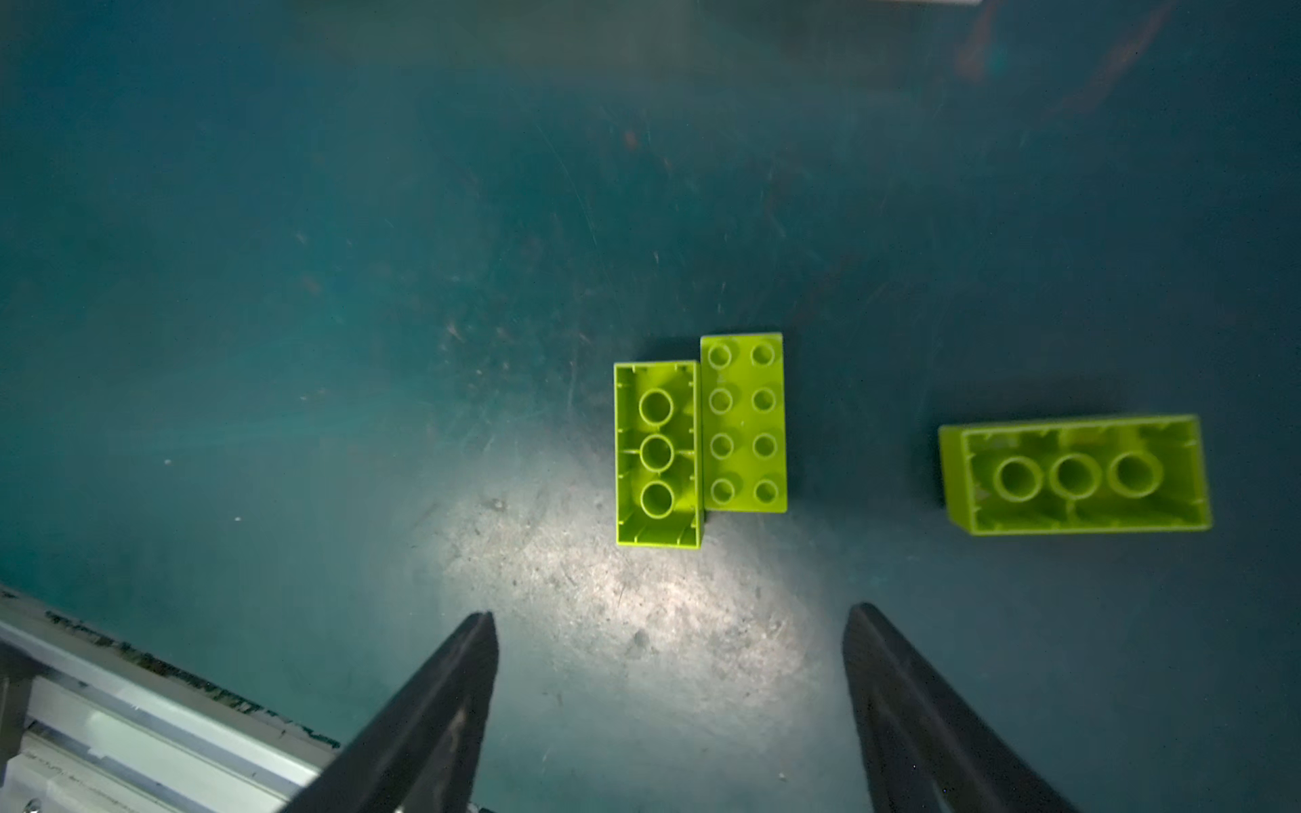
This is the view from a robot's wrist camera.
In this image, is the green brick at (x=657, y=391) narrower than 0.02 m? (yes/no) no
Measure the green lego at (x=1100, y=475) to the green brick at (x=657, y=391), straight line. Approximately 0.14 m.
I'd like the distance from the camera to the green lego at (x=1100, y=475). 0.14 m.
